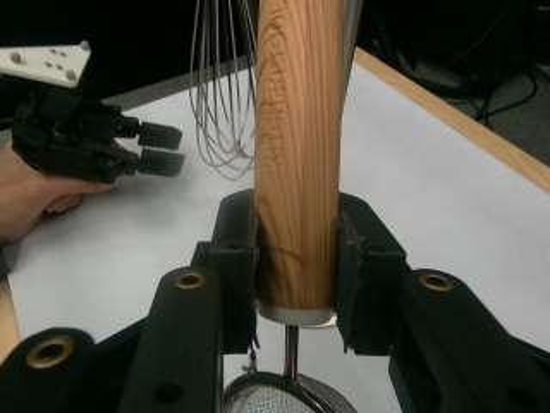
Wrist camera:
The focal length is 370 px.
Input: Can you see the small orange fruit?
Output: no
